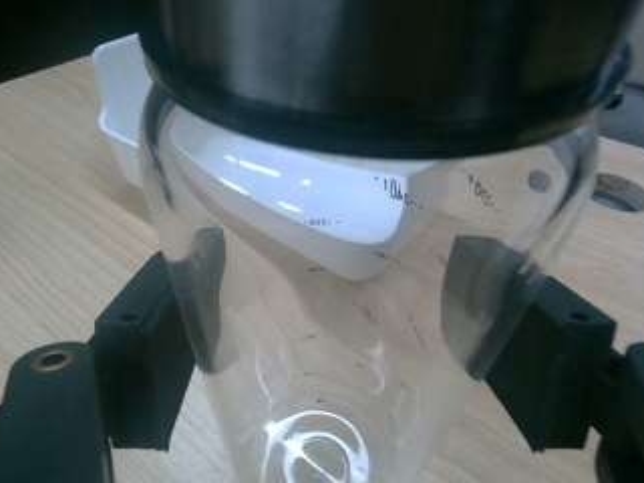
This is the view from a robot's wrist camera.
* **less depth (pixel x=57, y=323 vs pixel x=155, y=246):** Pixel x=57, y=323.
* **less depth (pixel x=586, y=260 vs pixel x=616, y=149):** Pixel x=586, y=260.
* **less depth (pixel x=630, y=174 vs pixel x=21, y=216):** Pixel x=21, y=216.
